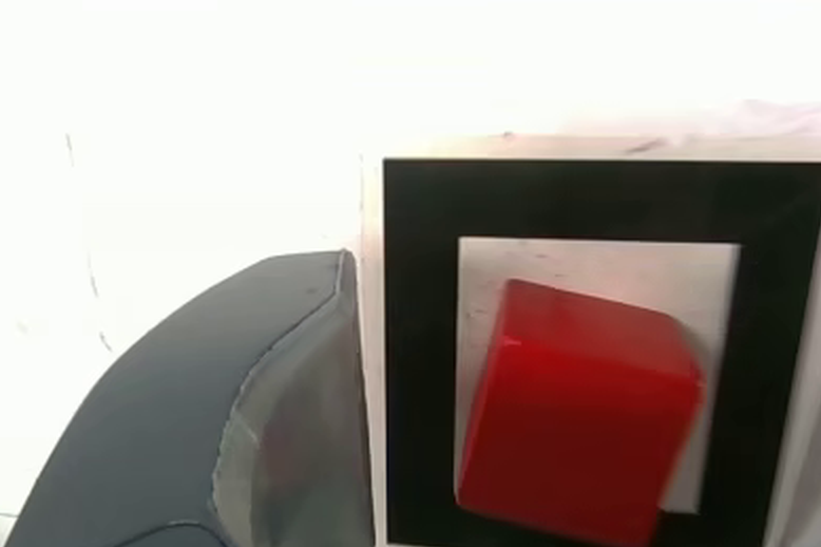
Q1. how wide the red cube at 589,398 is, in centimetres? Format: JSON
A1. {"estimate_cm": 4.2}

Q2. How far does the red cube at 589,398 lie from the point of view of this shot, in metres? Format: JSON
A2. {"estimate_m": 0.165}

